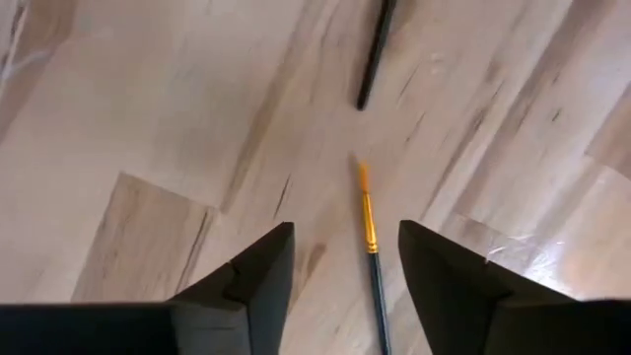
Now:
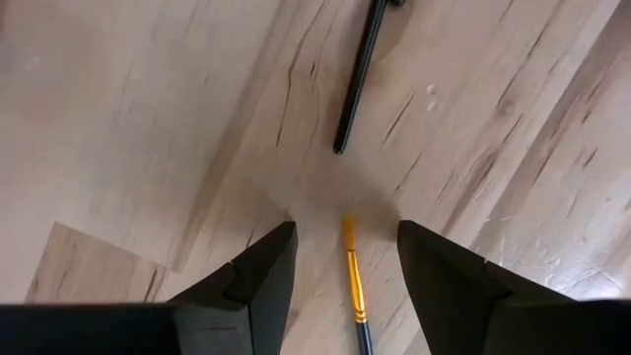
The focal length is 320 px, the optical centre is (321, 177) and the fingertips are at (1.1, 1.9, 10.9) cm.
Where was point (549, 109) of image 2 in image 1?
[527, 74]
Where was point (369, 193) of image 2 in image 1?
[385, 143]
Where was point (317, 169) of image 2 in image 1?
[343, 123]
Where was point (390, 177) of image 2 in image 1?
[402, 131]
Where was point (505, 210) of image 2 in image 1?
[490, 159]
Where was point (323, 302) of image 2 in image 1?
[345, 236]
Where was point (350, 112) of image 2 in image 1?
[371, 76]
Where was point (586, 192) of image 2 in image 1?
[554, 143]
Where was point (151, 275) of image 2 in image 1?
[202, 217]
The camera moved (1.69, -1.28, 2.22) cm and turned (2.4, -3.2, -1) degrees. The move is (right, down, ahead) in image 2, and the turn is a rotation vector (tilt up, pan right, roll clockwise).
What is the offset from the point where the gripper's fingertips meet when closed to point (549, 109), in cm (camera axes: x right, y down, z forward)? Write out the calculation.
Same point in image 1: (527, 74)
Lens distortion: small
With the camera's turn undone = (527, 74) rotated by (-2.4, 3.2, 1) degrees = (552, 89)
Parallax in y = 89 − 109 = -20 px
Pixels from centre = 89 − 177 = -88 px
Depth = (focal length × move down − pixels from centre × move ahead) / parallax = (320 × (-1.28) − (-88) × 2.22) / (-20) = (-409.6 − (-195.36)) / (-20) = -214.24 / (-20) = 10.7 cm
Right of the camera = (x − centre x) × depth / focal length = (549 − 321) × 10.7 / 320 = 7.6 cm
Down from the camera = (y − centre y) × depth / focal length = (109 − 177) × 10.7 / 320 = -2.3 cm
Offset = (right, down, depth) − fingertips = (7.6, -2.3, 10.7) − (1.1, 1.9, 10.9) = (6.5, -4.2, -0.2) cm
Between the fingers? no
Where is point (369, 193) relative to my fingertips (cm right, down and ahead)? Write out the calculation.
Same point in image 1: (385, 143)
Lens distortion: small
With the camera's turn undone = (385, 143) rotated by (-2.4, 3.2, 1) degrees = (404, 157)
Parallax in y = 157 − 193 = -36 px
Pixels from centre = 157 − 177 = -20 px
Depth = (focal length × move down − pixels from centre × move ahead) / parallax = (320 × (-1.28) − (-20) × 2.22) / (-36) = (-409.6 − (-44.4)) / (-36) = -365.2 / (-36) = 10.1 cm
Right of the camera = (x − centre x) × depth / focal length = (369 − 321) × 10.1 / 320 = 1.5 cm
Down from the camera = (y − centre y) × depth / focal length = (193 − 177) × 10.1 / 320 = 0.5 cm
Offset = (right, down, depth) − fingertips = (1.5, 0.5, 10.1) − (1.1, 1.9, 10.9) = (0.4, -1.4, -0.8) cm
Between the fingers? maybe
